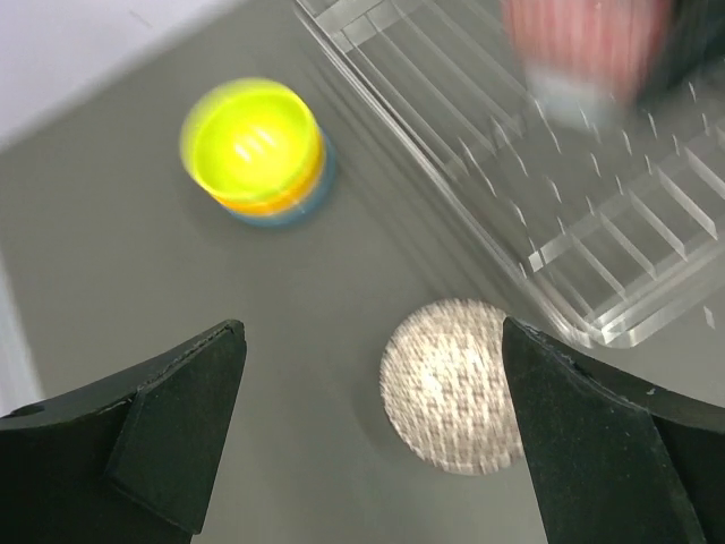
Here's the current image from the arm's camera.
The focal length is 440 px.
> Estimate how far from the lens the spot at pixel (x=323, y=473) is. Measure in m. Use a full sentence.
Seen from the camera, the spot at pixel (x=323, y=473) lies at a depth of 0.364 m.
> From the camera, how far is the spot at pixel (x=513, y=279)? Measure in m. Use a full sentence.
From where the picture was taken, the spot at pixel (x=513, y=279) is about 0.383 m away.
> What is the true 3D distance from the spot at pixel (x=323, y=473) to the spot at pixel (x=312, y=342)? Measure in m. Use a full sentence.
The actual distance between the spot at pixel (x=323, y=473) and the spot at pixel (x=312, y=342) is close to 0.109 m.
> what is distance of the spot at pixel (x=513, y=449) to the camera
Measure in m. Use a full sentence.
The image puts the spot at pixel (x=513, y=449) at a depth of 0.291 m.
> What's the range from the camera to the spot at pixel (x=312, y=342)? Measure in m. Use a full sentence.
The spot at pixel (x=312, y=342) appears at a camera distance of 0.397 m.
